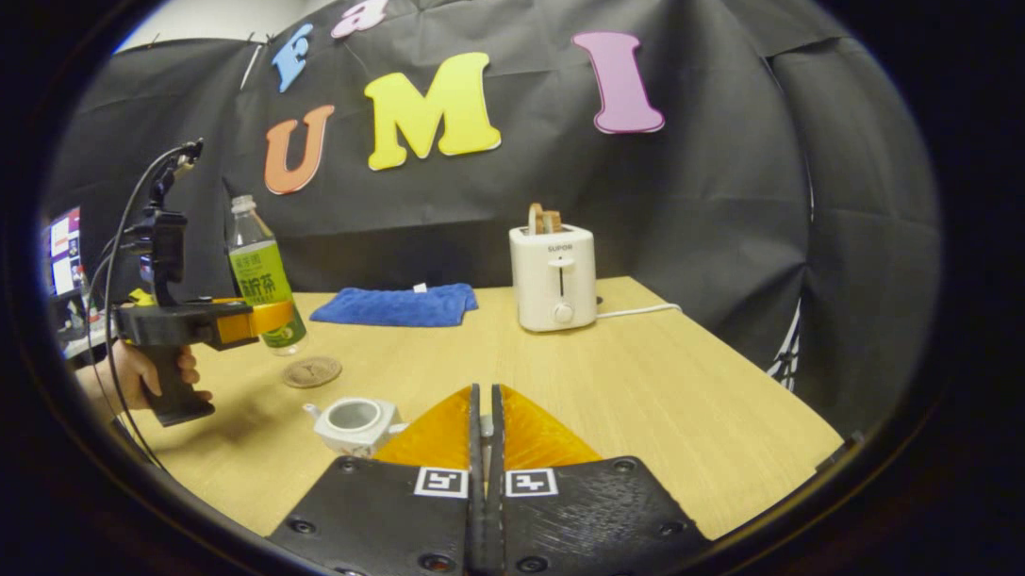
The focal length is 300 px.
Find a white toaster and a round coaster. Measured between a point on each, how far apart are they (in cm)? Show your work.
White toaster: pixel (552, 255), depth ≈ 41.3 cm
Round coaster: pixel (318, 369), depth ≈ 33.7 cm
Offset in the image plane ≈ 36.7 cm
Depth offset = 41.3 - 33.7 = 7.6 cm
Distance = √(offset in the image plane² + depth offset²) = √(36.7² + 7.6²) = 37.5 cm
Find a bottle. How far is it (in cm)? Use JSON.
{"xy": [255, 255], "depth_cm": 21.9}
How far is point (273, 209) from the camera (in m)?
0.774
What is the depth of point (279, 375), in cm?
31.2
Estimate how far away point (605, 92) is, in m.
0.503
